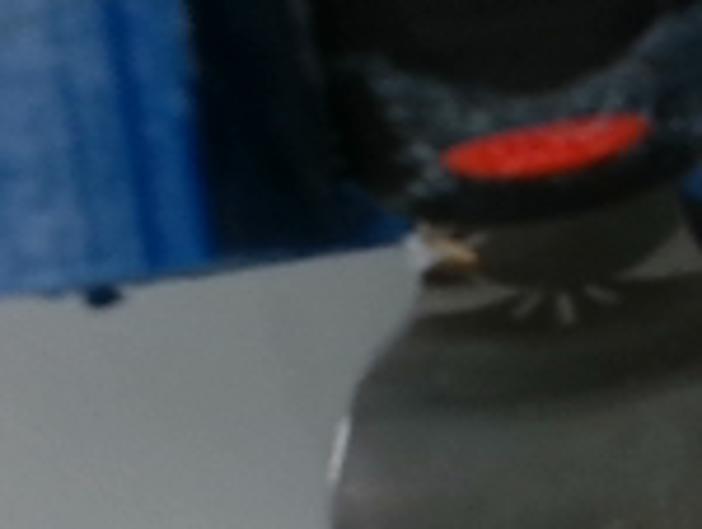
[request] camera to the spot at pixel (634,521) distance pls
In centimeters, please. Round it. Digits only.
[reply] 11
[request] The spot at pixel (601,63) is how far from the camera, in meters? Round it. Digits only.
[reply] 0.06
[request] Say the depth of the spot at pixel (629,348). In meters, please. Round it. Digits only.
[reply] 0.10
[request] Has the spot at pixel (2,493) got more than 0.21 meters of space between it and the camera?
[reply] no
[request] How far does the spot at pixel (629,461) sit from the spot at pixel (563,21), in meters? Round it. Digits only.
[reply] 0.05
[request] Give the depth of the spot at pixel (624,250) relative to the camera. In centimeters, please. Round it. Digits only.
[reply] 10
